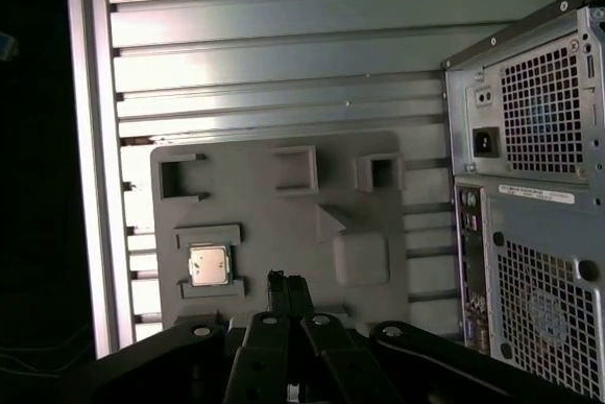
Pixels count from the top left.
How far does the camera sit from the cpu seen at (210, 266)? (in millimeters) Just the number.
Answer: 349
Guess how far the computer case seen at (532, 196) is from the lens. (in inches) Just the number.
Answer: 9.9
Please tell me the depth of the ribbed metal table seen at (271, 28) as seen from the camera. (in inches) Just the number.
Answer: 14.5
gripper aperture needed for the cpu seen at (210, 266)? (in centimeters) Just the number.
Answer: 3.5
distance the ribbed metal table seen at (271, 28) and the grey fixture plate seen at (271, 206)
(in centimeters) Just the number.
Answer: 15.7
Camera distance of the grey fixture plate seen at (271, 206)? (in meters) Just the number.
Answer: 0.362
